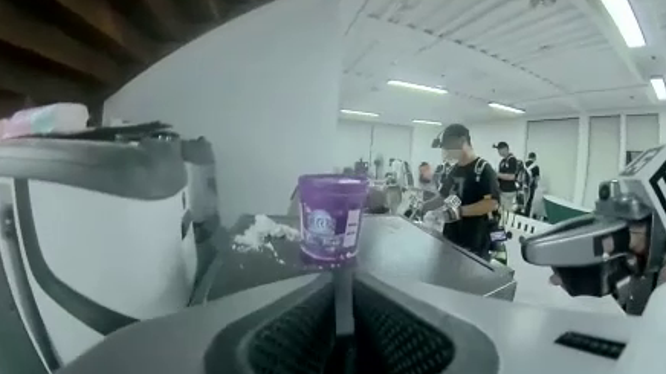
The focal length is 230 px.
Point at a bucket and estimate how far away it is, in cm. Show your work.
Location: (333, 199)
Edge pixels: (301, 219), (361, 219)
Size in pixels = 361 - 301 = 60 px
True size ≈ 12.6 cm
Depth = focal length * true size / size in pixels = 230 * 12.6 / 60 = 48.3 cm
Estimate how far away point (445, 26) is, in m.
2.335
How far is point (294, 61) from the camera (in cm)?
156.2
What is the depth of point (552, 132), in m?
4.136
